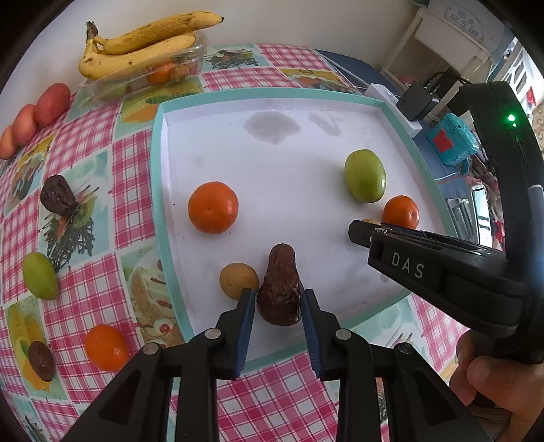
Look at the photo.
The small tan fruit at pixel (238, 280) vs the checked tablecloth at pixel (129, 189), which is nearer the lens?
the small tan fruit

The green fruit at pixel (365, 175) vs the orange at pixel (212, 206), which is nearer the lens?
the orange

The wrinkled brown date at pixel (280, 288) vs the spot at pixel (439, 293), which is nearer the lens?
the spot at pixel (439, 293)

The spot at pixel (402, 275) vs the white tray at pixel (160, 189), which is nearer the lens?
the spot at pixel (402, 275)

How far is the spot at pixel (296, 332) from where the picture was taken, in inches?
around 5.7 inches

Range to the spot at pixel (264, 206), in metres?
around 0.166 metres

